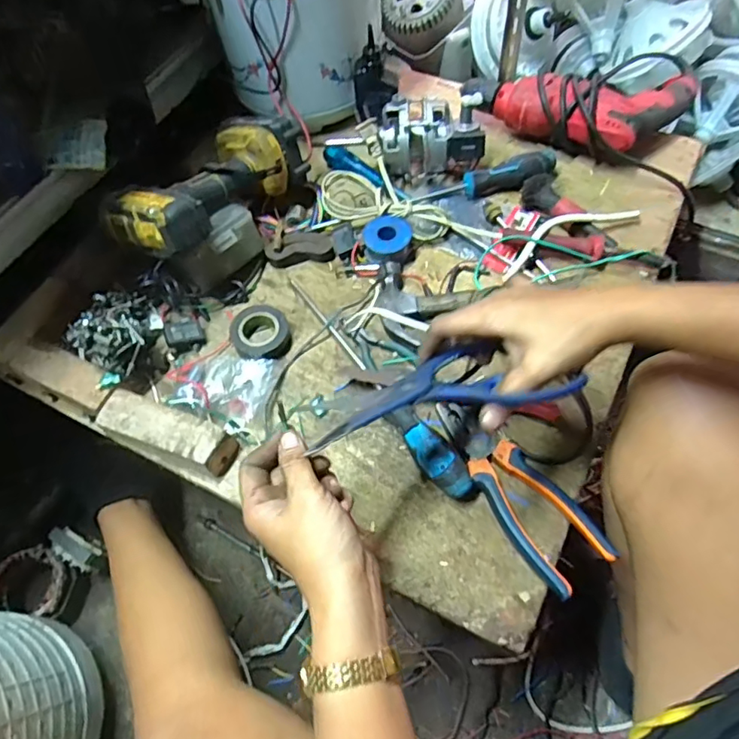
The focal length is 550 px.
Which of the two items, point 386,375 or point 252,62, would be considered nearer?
point 386,375

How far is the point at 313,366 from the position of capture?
0.57m

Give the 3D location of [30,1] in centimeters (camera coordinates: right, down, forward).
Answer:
(-37.4, -40.5, 60.6)

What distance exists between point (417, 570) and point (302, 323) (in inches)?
11.01

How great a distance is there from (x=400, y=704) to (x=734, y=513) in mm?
256

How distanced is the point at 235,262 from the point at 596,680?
667mm

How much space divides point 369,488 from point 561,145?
18.87 inches

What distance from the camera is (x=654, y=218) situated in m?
0.62

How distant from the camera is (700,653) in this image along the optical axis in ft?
1.31

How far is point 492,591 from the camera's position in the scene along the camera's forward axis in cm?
44.8

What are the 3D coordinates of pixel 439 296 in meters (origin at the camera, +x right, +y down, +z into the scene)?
(0.073, -0.076, 0.573)

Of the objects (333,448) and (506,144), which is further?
(506,144)

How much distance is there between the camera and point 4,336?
0.57m

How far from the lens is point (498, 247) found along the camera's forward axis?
2.025ft

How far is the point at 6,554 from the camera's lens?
30.22 inches

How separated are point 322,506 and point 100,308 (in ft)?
1.21

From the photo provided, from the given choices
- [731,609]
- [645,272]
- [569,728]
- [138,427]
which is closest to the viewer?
[731,609]

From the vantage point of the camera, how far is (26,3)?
60.4 cm

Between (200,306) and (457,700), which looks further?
(457,700)

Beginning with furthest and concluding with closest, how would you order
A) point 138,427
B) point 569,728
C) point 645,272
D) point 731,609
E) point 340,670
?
point 569,728 → point 645,272 → point 138,427 → point 731,609 → point 340,670

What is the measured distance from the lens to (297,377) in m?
0.56

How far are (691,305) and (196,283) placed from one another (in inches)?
18.65

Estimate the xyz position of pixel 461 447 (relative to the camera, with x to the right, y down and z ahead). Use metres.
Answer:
(0.083, 0.070, 0.496)
